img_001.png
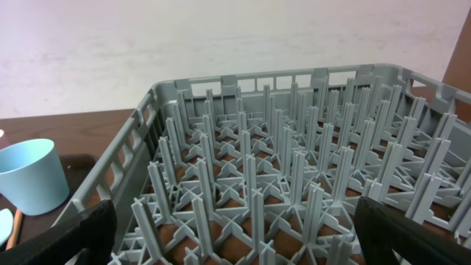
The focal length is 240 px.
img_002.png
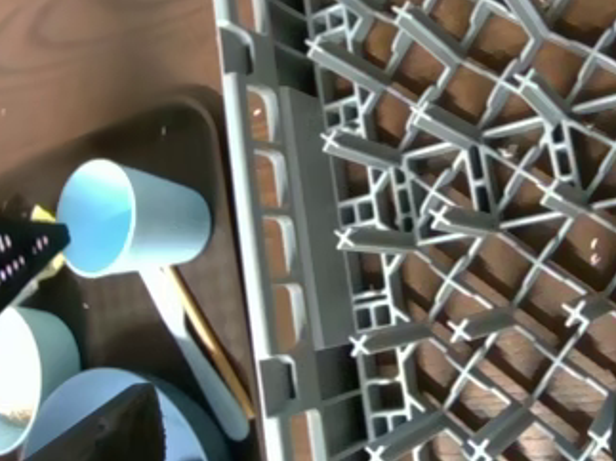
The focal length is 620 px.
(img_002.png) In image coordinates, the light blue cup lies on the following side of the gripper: left.
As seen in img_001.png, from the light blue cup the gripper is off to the right.
